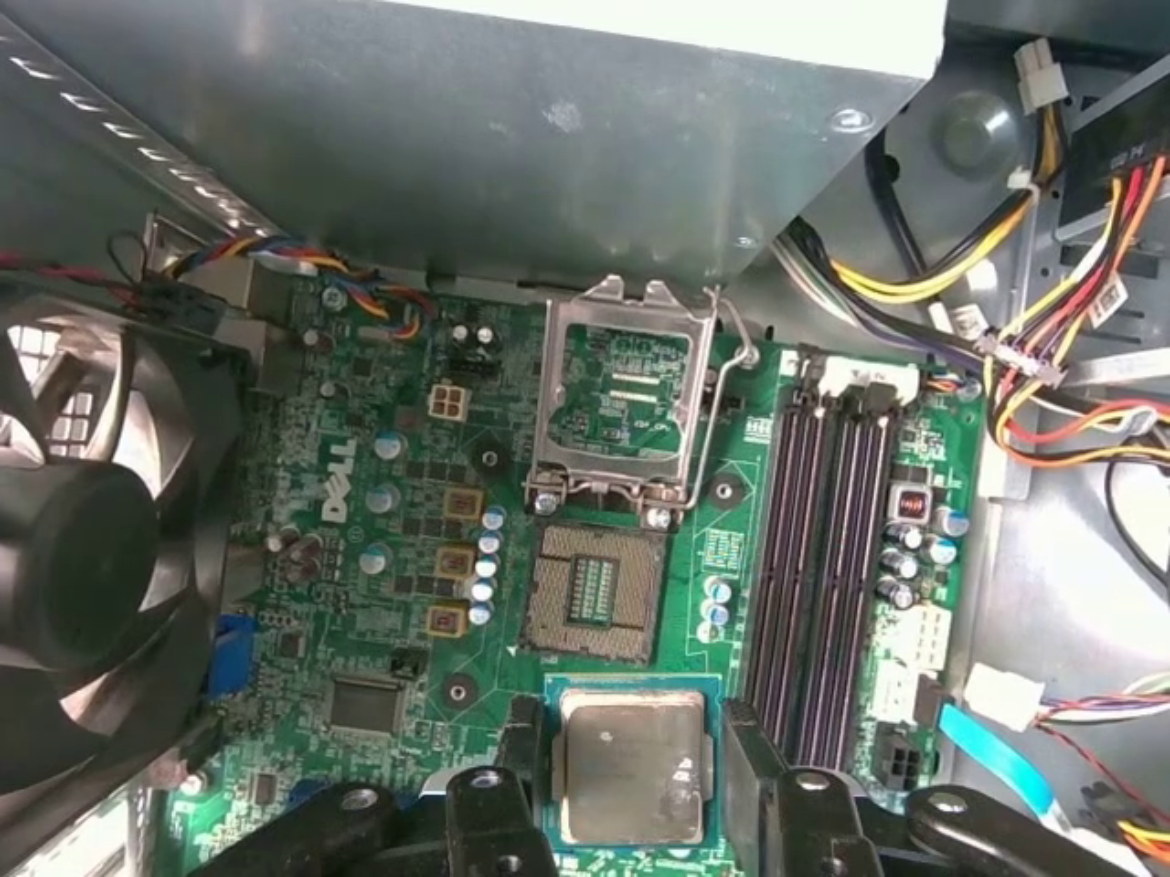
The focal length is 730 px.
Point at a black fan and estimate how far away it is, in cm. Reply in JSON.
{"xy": [85, 550], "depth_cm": 12.5}
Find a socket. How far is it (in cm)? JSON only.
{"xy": [596, 587], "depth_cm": 22.7}
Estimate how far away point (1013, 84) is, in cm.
23.8
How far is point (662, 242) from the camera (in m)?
0.17
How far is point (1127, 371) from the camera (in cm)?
18.9
